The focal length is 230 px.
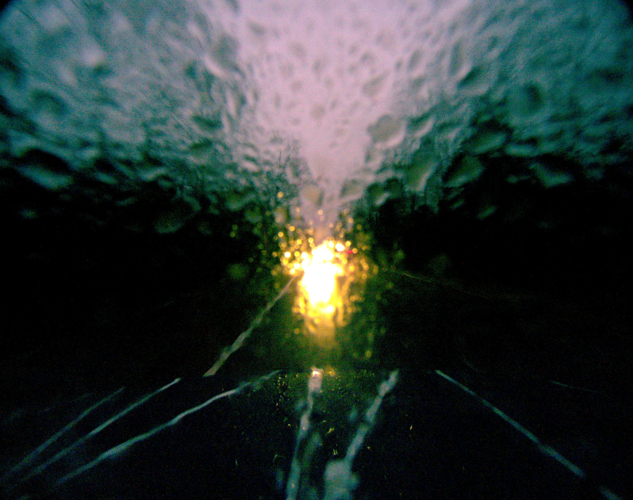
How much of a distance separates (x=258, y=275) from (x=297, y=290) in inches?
316

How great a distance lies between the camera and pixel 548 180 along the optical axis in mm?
11839

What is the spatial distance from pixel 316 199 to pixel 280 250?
31.1m

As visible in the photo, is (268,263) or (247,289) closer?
(247,289)

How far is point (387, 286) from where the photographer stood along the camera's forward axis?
10.4 metres

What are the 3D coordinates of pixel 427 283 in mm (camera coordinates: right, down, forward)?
(5398, 1624, 11307)

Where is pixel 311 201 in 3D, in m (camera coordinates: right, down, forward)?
(-1.01, -9.15, 44.35)

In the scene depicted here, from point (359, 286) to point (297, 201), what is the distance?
2390 inches

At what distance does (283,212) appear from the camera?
3496 cm

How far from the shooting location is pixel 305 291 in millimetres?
9534

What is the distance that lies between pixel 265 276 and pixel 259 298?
811 centimetres

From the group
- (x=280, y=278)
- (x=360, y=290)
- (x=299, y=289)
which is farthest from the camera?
(x=280, y=278)

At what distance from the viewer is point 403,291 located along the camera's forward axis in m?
9.19

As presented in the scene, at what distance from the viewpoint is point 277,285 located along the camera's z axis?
1167cm

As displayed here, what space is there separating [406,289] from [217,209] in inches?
782

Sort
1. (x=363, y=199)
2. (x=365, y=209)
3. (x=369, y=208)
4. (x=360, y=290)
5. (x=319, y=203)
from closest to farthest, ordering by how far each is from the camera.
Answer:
1. (x=360, y=290)
2. (x=319, y=203)
3. (x=363, y=199)
4. (x=365, y=209)
5. (x=369, y=208)

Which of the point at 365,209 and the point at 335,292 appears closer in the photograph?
the point at 335,292

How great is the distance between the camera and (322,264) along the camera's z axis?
27.7 m

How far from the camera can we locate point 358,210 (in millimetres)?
71576

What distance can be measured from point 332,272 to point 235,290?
25.3 feet

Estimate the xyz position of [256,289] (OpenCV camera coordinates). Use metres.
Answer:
(-2.76, 1.82, 10.76)

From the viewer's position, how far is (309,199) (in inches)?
1686

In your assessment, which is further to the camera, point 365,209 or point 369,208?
point 369,208
